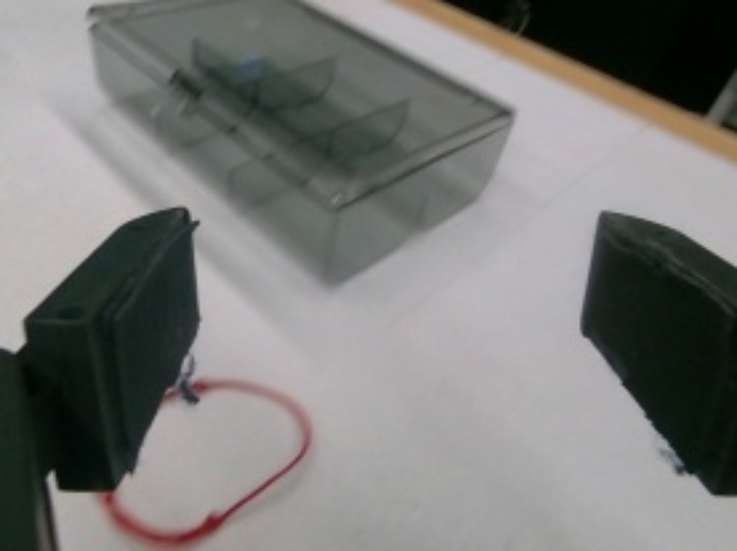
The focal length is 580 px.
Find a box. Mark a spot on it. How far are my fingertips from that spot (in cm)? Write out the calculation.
Where the fingertips would meet: at (390, 265), depth ≈ 11.2 cm
Box: at (339, 139), depth ≈ 28.8 cm
Ahead = object depth − fingertip depth = 28.8 − 11.2 = 17.6 cm
Right of the fingertips ≈ -1.2 cm
Down from the fingertips ≈ -5.2 cm
Total distance = √(ahead² + right² + down²) = √(17.6² + (-1.2)² + (-5.2)²) = 18.4 cm
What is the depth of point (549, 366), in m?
0.225
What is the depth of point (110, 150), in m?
0.290
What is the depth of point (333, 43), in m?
0.343
